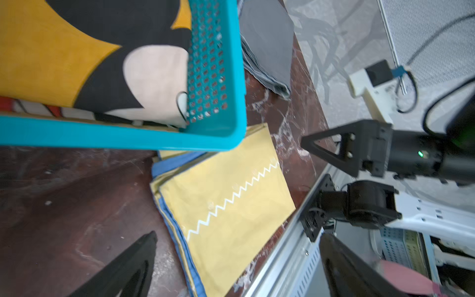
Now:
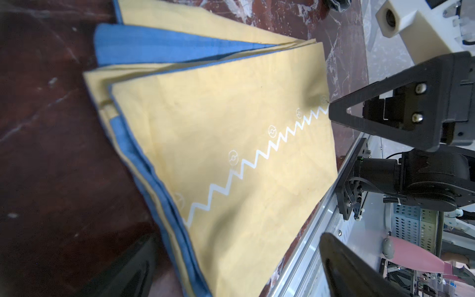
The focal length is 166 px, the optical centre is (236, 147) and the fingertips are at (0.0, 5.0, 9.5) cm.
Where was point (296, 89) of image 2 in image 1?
[251, 158]
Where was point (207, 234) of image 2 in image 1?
[197, 246]
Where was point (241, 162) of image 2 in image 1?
[215, 207]
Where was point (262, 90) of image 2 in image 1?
[225, 166]
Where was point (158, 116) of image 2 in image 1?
[174, 193]
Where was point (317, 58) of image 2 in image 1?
[263, 137]
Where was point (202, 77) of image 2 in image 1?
[192, 170]
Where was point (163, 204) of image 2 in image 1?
[176, 230]
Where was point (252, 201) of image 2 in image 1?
[224, 229]
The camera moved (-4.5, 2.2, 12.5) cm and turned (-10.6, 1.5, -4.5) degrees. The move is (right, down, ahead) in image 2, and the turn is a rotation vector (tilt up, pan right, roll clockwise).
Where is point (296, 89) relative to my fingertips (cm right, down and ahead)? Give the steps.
Match in image 1: (251, 158)
Lens distortion: small
Without the rotation = (251, 158) rotated by (10.6, -1.5, 4.5) degrees = (247, 128)
Parallax in x = 247 - 296 = -49 px
Pixels from centre = 247 - 236 = 11 px
Depth = (focal length * move right - pixels from centre * move ahead) / parallax = (166 * (-4.5) - 11 * 12.5) / (-49) = (-747 - 137.5) / (-49) = -884.5 / (-49) = 18.1 cm
Right of the camera: about 6.5 cm
Down from the camera: about -5.9 cm
Offset = (right, down, depth) - fingertips = (6.5, -5.9, 18.1) - (0.0, 5.0, 9.5) = (6.5, -10.9, 8.6) cm
Is that point where the fingertips would close? no
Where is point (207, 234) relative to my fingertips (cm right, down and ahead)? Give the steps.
Match in image 1: (197, 246)
Lens distortion: small, but non-square pixels can throw off triangulation
Depth by eye: about 10.7 cm
Right of the camera: about -1.9 cm
Down from the camera: about 5.3 cm
Offset = (right, down, depth) - fingertips = (-1.9, 5.3, 10.7) - (0.0, 5.0, 9.5) = (-1.9, 0.3, 1.2) cm
Is that point where the fingertips would close? maybe
